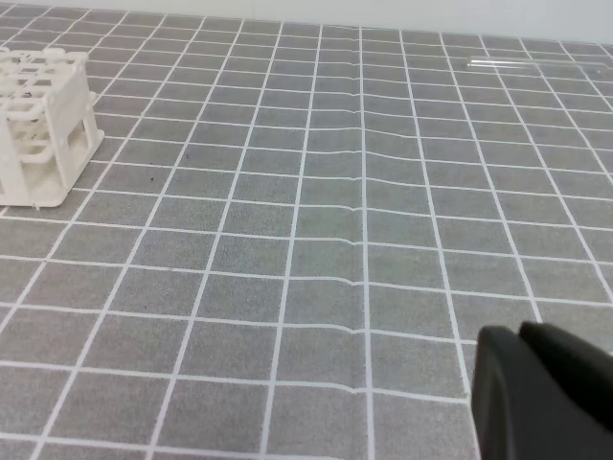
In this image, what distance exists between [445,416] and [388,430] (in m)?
0.029

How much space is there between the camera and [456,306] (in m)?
0.328

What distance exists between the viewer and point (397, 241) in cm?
37.3

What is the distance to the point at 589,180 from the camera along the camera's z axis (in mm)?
444

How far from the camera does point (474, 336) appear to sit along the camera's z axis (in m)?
0.308

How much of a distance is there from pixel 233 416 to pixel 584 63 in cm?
58.5

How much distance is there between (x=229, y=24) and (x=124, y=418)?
1.823 ft

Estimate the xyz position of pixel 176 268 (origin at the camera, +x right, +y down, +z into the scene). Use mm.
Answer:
(-71, 14, 343)

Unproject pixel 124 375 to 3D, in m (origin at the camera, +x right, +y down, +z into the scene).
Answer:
(-0.083, 0.062, 0.281)

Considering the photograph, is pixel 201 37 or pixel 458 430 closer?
pixel 458 430

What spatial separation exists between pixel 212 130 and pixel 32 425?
0.289 meters

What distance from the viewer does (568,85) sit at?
592 millimetres

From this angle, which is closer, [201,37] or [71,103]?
[71,103]

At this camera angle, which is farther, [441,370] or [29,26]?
[29,26]

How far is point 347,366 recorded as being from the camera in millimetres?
290

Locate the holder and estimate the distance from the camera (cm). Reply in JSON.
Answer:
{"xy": [48, 134], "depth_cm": 37.4}

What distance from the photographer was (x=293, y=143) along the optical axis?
472 millimetres

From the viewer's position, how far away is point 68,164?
0.393m
